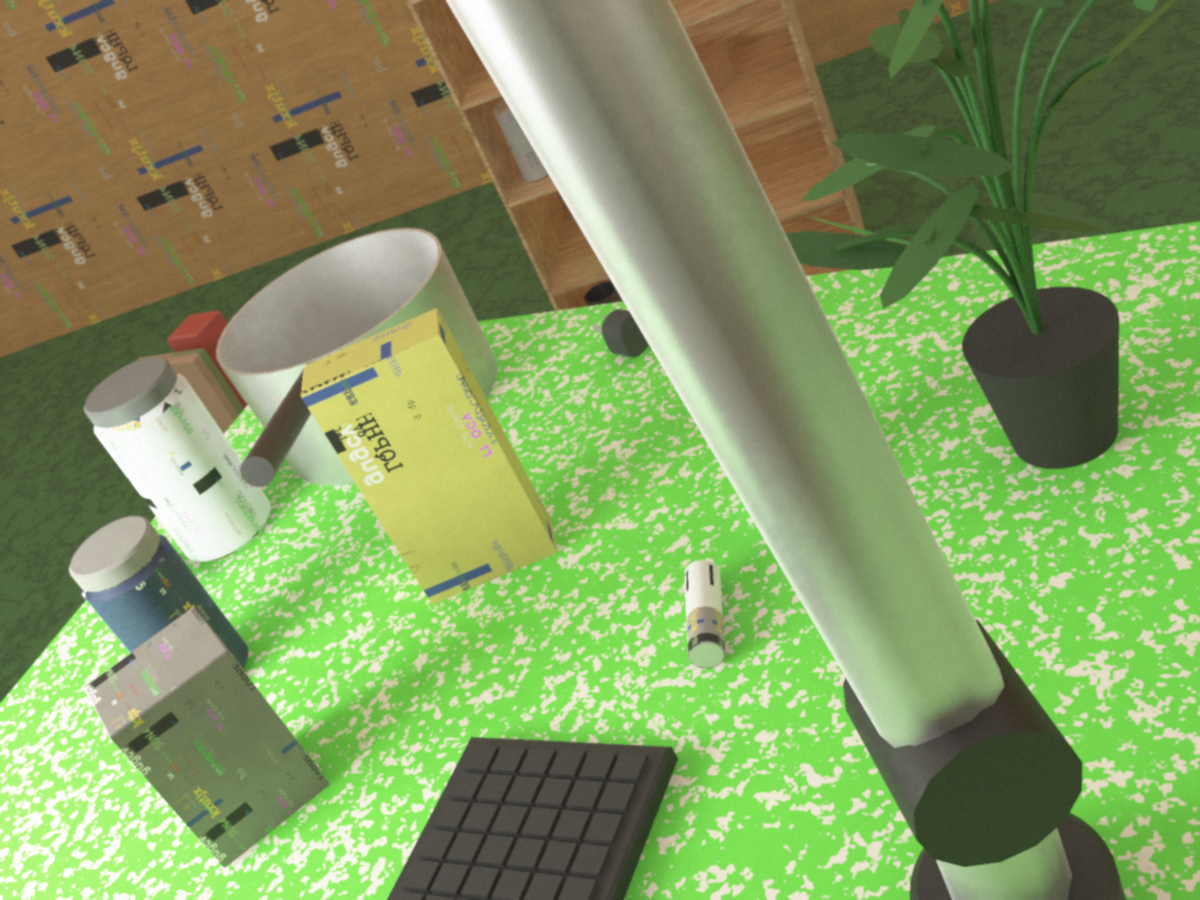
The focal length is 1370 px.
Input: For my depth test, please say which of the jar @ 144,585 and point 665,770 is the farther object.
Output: The jar @ 144,585 sits farther back.
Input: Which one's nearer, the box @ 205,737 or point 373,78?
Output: Should be the box @ 205,737.
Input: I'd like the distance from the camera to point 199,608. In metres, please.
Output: 0.908 m from the camera.
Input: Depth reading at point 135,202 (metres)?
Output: Maybe 3.424 m.
